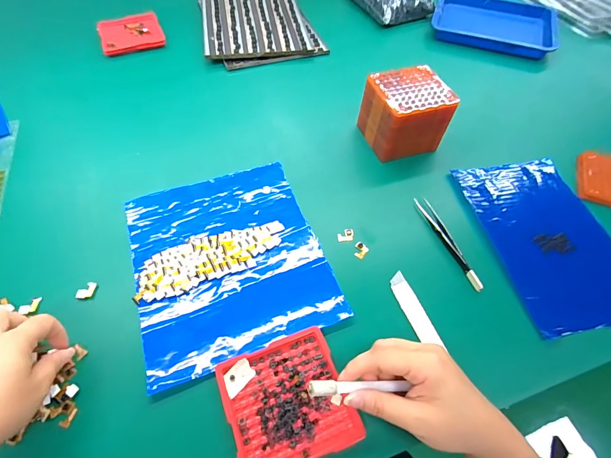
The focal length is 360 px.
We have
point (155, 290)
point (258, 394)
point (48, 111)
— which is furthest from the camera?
point (48, 111)

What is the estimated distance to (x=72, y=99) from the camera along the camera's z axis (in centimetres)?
53.3

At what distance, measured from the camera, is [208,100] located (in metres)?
0.54

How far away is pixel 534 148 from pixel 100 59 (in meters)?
0.69

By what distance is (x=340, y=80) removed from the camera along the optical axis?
1.879 ft

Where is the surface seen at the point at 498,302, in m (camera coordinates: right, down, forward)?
(0.198, 0.075, 0.364)

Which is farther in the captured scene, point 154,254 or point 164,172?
point 164,172

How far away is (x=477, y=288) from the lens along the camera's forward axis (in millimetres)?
371

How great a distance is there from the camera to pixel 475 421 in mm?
256

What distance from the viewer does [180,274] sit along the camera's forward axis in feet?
1.22

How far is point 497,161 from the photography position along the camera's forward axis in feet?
1.76

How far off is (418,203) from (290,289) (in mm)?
190

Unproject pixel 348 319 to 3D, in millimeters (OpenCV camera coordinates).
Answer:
(41, 88, 348)

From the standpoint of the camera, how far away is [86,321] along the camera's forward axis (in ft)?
1.13

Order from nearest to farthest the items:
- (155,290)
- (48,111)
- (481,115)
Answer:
(155,290), (48,111), (481,115)

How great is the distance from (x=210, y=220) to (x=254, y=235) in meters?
0.06

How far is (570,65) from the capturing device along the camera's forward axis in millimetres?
581

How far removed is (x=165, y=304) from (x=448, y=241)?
0.31m

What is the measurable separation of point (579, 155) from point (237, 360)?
1.645 feet

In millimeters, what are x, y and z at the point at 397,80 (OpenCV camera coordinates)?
(115, -186, 447)

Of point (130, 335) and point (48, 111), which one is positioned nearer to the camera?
point (130, 335)

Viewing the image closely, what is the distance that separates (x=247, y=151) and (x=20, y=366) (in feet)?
1.07
